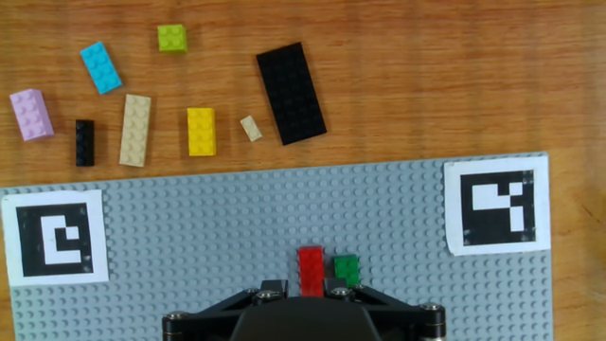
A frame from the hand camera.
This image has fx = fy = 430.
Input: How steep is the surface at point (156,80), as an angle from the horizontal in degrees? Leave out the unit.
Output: 0
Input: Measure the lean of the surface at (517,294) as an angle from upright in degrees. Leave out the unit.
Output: 89
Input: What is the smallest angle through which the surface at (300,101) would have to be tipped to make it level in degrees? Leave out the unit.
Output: 2
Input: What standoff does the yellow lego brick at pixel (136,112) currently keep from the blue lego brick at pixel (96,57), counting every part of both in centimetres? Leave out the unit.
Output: 1
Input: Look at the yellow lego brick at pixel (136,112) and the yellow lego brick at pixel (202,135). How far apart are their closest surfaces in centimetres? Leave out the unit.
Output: 3
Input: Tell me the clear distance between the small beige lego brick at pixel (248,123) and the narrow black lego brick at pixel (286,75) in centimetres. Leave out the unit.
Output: 1
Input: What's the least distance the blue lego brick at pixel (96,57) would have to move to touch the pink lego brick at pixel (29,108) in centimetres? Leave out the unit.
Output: 4
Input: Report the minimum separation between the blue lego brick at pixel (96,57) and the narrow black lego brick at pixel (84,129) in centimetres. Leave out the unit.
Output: 2
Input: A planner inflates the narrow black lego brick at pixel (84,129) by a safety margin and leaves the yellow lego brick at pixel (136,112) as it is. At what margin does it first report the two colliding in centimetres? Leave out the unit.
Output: 2
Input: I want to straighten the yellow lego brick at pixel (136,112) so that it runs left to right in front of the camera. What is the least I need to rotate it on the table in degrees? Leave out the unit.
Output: 81
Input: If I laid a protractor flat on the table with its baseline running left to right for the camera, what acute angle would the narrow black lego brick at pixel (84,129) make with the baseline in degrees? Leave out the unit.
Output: 87
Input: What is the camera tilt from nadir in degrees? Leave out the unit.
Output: 3
